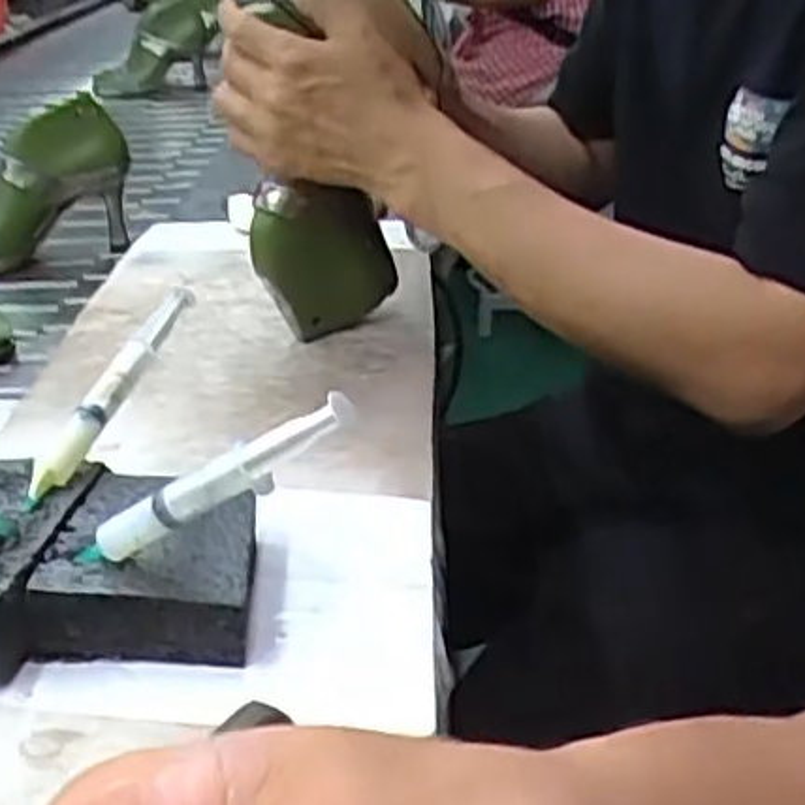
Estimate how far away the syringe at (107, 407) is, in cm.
54.5
